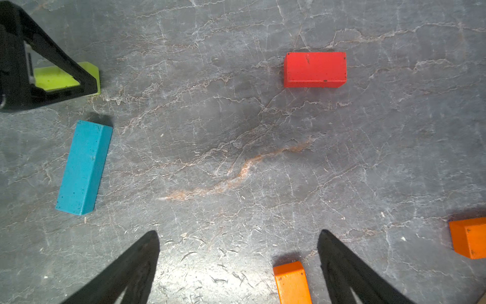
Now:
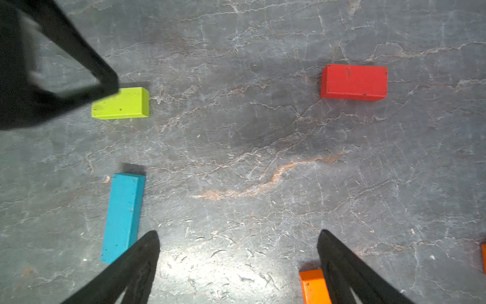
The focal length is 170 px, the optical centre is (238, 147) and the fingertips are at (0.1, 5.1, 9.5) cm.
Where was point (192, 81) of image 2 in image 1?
[153, 78]
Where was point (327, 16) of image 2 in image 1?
[286, 6]
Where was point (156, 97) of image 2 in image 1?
[116, 97]
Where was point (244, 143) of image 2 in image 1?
[210, 139]
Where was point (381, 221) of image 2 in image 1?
[351, 207]
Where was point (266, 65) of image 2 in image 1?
[227, 58]
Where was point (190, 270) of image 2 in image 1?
[160, 276]
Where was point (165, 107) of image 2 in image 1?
[125, 108]
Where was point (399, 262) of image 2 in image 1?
[372, 247]
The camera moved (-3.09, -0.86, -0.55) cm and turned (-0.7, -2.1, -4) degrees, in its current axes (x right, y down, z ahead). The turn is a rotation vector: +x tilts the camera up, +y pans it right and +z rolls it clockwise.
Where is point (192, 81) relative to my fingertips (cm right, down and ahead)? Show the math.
In image 1: (153, 78)
Lens distortion: small
With the camera's turn undone = (153, 78) rotated by (0.7, 2.1, 4) degrees = (165, 71)
Parallax in x = 165 - 192 = -27 px
Pixels from centre = 165 - 238 = -73 px
Depth = (focal length * move right - pixels from centre * move ahead) / parallax = (170 * (-3.09) - (-73) * (-0.55)) / (-27) = (-525.3 - 40.15) / (-27) = -565.45 / (-27) = 20.9 cm
Right of the camera ~ -5.7 cm
Down from the camera ~ -7.6 cm
Offset = (right, down, depth) - fingertips = (-5.7, -7.6, 20.9) - (0.1, 5.1, 9.5) = (-5.8, -12.7, 11.4) cm
Between the fingers? no
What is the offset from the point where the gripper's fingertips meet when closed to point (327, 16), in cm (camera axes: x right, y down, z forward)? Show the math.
In image 1: (286, 6)
Lens distortion: small
With the camera's turn undone = (286, 6) rotated by (0.7, 2.1, 4) degrees = (303, 5)
Parallax in x = 303 - 327 = -24 px
Pixels from centre = 303 - 238 = 65 px
Depth = (focal length * move right - pixels from centre * move ahead) / parallax = (170 * (-3.09) - 65 * (-0.55)) / (-24) = (-525.3 - (-35.75)) / (-24) = -489.55 / (-24) = 20.4 cm
Right of the camera ~ 10.7 cm
Down from the camera ~ -14.6 cm
Offset = (right, down, depth) - fingertips = (10.7, -14.6, 20.4) - (0.1, 5.1, 9.5) = (10.6, -19.7, 10.9) cm
Between the fingers? no
